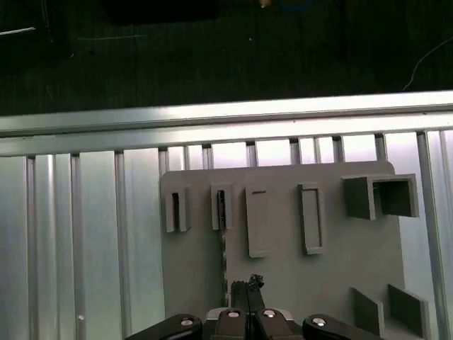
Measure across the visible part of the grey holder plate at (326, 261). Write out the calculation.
Actual size ≈ 21.2 cm
Opposite edges: (162, 259), (401, 250)
Size in pixels = √((401 - 162)² + (259 - 250)²) = 239 px
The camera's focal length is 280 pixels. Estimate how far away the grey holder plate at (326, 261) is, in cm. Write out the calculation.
Depth = focal length · actual size / size in pixels = 280 · 21.2 / 239 = 24.8 cm
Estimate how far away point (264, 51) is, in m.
1.095
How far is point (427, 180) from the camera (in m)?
0.259
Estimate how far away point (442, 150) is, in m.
0.261
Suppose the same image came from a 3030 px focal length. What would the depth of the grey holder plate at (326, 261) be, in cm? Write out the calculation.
Depth = focal length · actual size / size in pixels = 3030 · 21.2 / 239 = 268.8 cm
